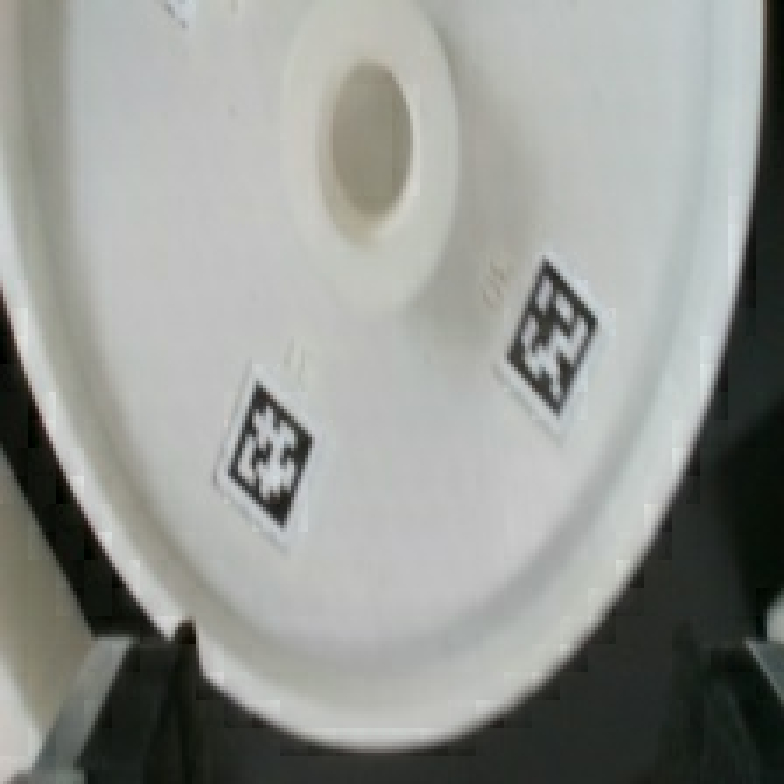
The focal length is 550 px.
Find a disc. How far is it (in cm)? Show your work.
Position in the image: (372, 348)
Opposite edges: (29, 374), (712, 374)
Size in the image = 712 - 29 = 683 px
Real size ≈ 19.5 cm
Depth = focal length · real size / size in the image = 550 · 19.5 / 683 = 15.7 cm
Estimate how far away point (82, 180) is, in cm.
15.1
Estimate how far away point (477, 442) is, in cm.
17.0
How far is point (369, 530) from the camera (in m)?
0.173
